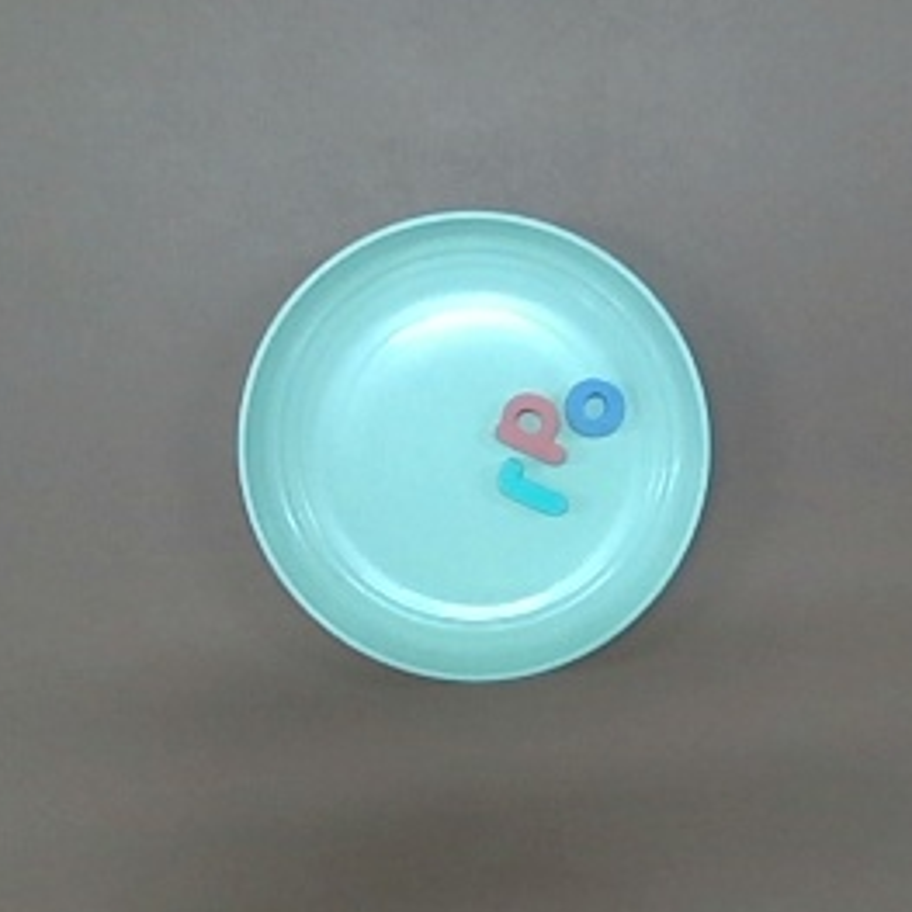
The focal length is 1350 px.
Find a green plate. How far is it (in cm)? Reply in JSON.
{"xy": [393, 542], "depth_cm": 58.8}
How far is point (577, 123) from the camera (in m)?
0.568
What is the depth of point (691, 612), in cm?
60.1
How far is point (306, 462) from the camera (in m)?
0.578
